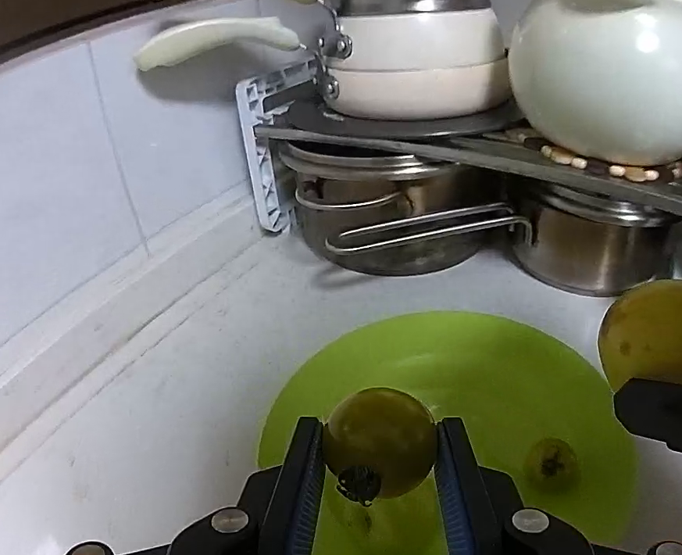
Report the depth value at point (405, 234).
It's roughly 36 centimetres from the lens.
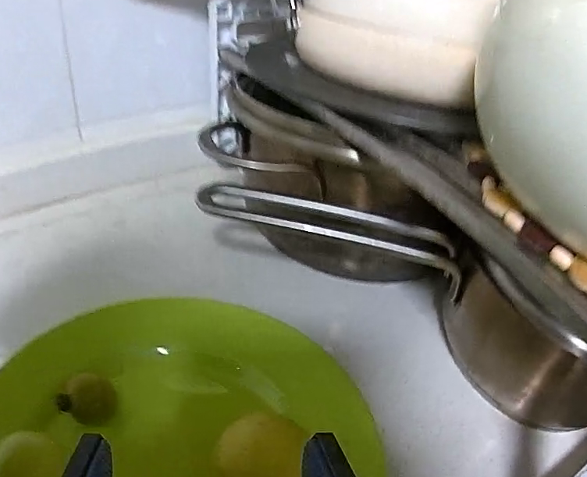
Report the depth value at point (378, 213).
It's roughly 30 centimetres from the lens.
